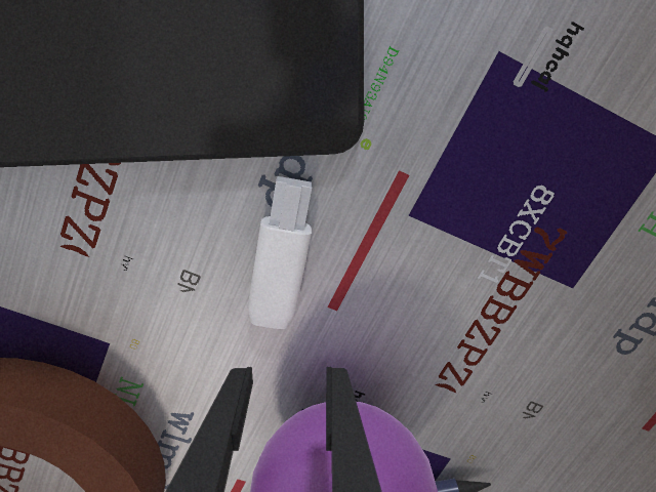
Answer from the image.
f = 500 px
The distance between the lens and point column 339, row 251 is 178 millimetres.
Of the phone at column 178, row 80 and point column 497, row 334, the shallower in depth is the phone at column 178, row 80.
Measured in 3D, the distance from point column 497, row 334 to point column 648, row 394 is 75 millimetres.
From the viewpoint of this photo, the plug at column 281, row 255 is 165 millimetres away.
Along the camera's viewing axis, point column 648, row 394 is 210 millimetres out.
